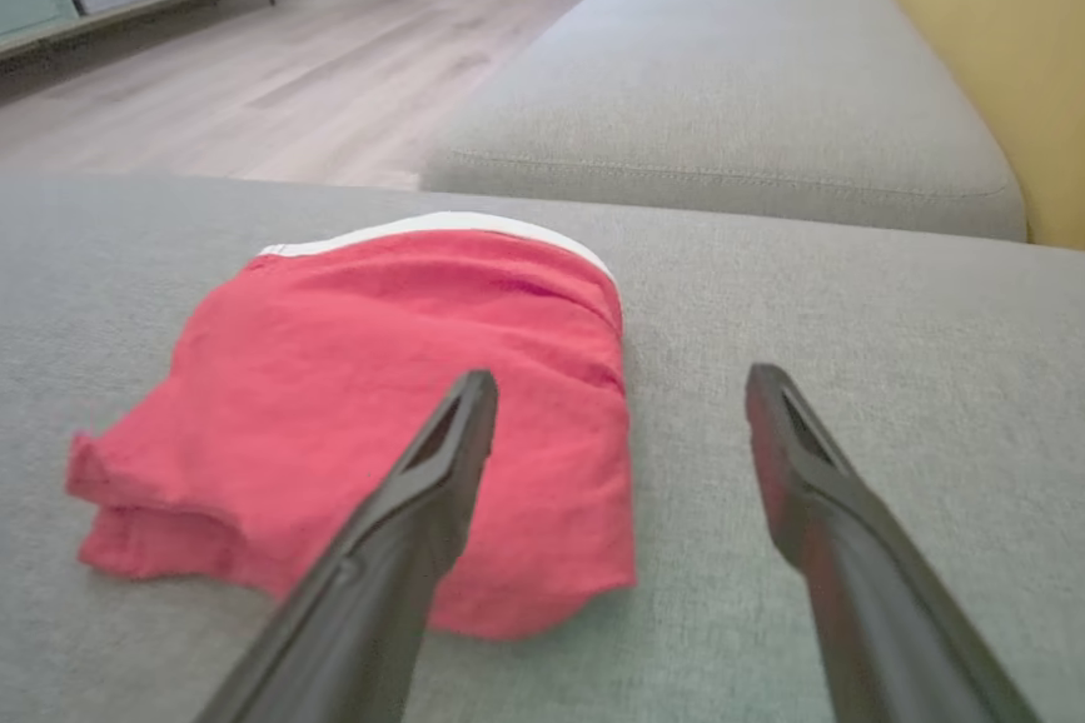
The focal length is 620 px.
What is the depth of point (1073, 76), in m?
0.515
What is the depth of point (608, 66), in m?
0.664
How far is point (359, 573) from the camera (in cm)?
7.3
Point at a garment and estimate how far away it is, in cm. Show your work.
Position in the image: (329, 344)
Edge pixels: (72, 446), (627, 419)
Apparent size = sqrt((627 - 72)**2 + (446 - 419)**2) = 556 px
Physical size ~ 16.6 cm
Distance from the camera = focal length * physical size / apparent size = 620 * 16.6 / 556 = 18.5 cm
